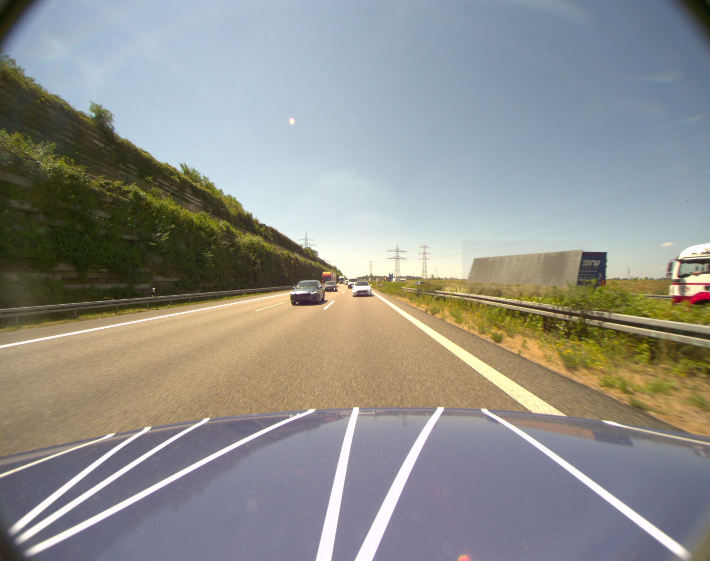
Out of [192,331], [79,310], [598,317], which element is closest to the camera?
[598,317]

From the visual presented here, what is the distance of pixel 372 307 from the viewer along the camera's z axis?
14.8 metres

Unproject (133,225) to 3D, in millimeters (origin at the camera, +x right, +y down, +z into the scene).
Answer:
(-16879, -4334, 18858)

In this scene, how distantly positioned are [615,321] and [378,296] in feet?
63.7

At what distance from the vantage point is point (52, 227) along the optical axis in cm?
1376

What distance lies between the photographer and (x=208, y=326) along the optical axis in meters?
9.84

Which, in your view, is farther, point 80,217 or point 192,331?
point 80,217

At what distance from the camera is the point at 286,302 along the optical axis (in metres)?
19.4

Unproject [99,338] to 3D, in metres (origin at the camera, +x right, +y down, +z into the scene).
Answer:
(-8.35, 1.79, 8.11)

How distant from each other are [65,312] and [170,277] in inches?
439

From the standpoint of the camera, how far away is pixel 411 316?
10.8 m

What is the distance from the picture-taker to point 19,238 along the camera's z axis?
476 inches

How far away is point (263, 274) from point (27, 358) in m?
38.1

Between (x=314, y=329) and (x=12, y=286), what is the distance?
15083 mm

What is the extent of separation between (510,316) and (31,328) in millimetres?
18543

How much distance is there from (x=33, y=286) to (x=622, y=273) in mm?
35112

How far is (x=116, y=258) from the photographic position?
16.6 metres

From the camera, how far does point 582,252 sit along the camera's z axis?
61.4 feet

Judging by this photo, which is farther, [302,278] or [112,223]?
[302,278]

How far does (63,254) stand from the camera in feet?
44.4

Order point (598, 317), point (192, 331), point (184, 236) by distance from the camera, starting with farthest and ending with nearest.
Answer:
point (184, 236)
point (192, 331)
point (598, 317)

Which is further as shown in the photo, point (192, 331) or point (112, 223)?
point (112, 223)

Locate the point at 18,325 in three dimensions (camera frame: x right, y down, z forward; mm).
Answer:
(-13101, 1647, 9670)
